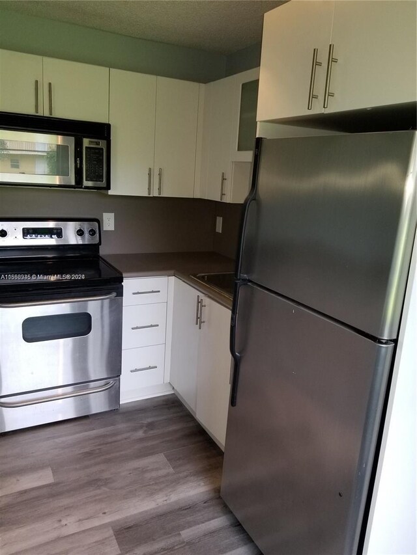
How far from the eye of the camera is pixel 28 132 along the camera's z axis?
93.5 inches

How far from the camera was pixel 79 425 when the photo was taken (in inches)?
101

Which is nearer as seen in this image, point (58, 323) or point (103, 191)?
point (58, 323)

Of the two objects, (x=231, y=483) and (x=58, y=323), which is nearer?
(x=231, y=483)

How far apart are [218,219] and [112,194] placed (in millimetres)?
860

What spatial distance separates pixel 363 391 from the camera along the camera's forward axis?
1.19 metres

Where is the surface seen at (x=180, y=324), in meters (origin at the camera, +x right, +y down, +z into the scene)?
(-0.18, 0.30, 2.68)

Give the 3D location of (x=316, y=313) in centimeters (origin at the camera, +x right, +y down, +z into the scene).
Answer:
(34, 11, 134)

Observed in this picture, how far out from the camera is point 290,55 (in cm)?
147

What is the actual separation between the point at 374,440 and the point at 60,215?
2357 mm

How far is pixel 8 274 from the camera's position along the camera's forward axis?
235cm

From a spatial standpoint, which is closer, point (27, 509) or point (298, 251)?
point (298, 251)

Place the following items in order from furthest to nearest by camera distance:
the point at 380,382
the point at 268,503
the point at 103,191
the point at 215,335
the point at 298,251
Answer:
the point at 103,191 > the point at 215,335 > the point at 268,503 > the point at 298,251 > the point at 380,382

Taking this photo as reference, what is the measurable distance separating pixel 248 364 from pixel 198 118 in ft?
6.04

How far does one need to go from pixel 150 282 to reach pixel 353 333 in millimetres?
1636

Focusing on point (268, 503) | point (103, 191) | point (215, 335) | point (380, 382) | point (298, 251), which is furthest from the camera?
point (103, 191)

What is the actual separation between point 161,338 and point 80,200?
3.53 ft

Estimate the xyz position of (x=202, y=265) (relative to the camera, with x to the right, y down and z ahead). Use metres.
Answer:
(-0.04, -0.08, 2.87)

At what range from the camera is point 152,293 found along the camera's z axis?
2670mm

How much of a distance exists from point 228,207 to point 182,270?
30.1 inches

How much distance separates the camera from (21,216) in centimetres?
275

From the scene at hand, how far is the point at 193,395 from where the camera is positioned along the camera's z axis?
2568mm

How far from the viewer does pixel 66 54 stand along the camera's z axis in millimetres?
2662
